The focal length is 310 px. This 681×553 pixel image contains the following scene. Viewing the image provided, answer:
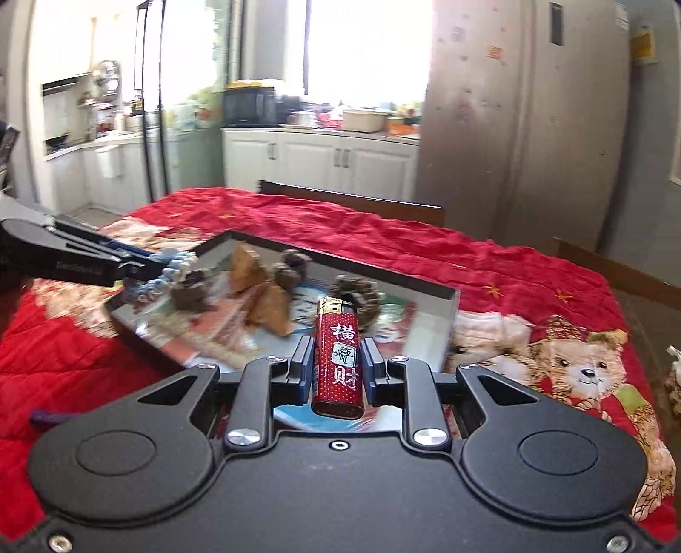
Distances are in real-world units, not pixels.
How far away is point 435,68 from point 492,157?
0.438 m

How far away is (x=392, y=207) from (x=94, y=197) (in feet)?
11.613

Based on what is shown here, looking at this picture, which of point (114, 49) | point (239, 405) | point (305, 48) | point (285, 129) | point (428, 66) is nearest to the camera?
point (239, 405)

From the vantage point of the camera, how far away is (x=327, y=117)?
74.07 inches

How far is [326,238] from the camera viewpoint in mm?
497

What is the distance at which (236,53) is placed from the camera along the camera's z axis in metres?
1.923

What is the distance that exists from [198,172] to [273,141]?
65.3 centimetres

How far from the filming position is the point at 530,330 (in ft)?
1.037

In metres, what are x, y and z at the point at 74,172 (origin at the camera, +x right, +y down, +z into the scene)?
(-2.948, -1.064, 2.510)

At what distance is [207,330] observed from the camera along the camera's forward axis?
0.301 meters

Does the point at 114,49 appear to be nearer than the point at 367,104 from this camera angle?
No

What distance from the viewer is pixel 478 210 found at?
1262 mm

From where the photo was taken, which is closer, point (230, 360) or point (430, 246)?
point (230, 360)

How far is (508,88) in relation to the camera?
3.223ft

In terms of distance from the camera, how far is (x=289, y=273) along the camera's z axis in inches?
13.09

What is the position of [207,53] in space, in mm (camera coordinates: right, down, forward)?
(-947, -1558, 1776)

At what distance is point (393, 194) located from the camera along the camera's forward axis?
5.743 feet

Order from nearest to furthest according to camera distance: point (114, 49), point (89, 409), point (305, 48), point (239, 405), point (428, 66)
point (239, 405), point (89, 409), point (428, 66), point (305, 48), point (114, 49)

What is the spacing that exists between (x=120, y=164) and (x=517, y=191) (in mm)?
3028

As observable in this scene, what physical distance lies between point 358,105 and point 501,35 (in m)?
1.162

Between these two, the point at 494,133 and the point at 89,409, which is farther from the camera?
the point at 494,133

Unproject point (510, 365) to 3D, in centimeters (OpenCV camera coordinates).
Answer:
(17.4, 9.9, 27.6)

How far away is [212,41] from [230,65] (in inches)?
10.30
